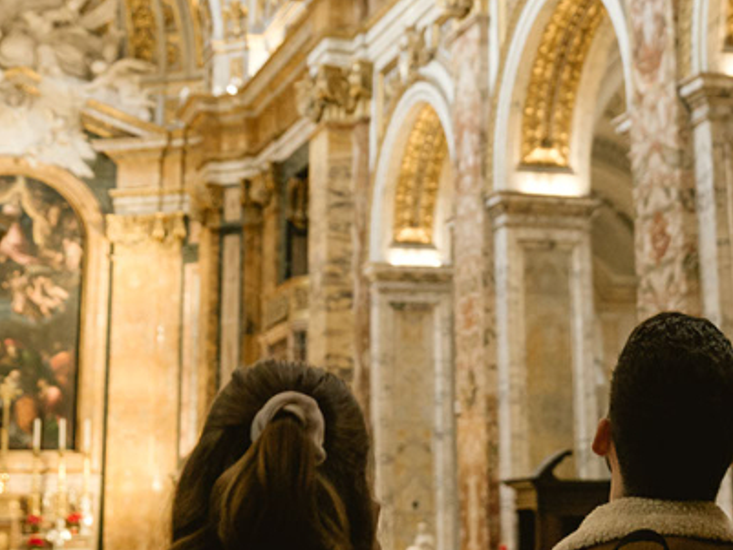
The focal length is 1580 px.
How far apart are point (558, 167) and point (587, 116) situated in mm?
500

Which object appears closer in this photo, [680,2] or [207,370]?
[680,2]

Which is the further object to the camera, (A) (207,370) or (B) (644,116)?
(A) (207,370)

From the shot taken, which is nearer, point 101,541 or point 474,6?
point 474,6

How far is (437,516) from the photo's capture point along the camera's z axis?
1468 cm

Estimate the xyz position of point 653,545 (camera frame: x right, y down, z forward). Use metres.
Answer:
(0.36, 0.33, 1.96)

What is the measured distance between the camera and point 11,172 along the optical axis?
2381 centimetres

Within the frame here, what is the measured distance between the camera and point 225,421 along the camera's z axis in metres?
1.92

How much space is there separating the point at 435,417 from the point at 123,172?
1042 cm

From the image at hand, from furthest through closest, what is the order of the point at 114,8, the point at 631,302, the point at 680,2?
the point at 114,8 → the point at 631,302 → the point at 680,2

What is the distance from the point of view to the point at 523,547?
1183 centimetres

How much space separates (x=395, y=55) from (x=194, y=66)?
854 centimetres

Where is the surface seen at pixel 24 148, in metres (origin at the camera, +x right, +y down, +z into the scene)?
(-4.98, -1.86, 23.57)

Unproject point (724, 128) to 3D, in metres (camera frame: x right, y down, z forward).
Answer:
(2.26, -0.92, 9.83)

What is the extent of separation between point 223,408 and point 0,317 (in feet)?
72.5

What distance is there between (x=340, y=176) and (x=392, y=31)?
2.05 meters

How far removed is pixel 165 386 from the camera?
23.3 m

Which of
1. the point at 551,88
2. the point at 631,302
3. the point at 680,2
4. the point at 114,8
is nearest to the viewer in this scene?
the point at 680,2

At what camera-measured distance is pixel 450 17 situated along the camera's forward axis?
1467cm

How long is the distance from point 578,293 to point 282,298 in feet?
27.9

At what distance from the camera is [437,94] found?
15093 mm

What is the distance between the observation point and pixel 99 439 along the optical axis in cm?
2318

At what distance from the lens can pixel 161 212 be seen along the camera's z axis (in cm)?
2373
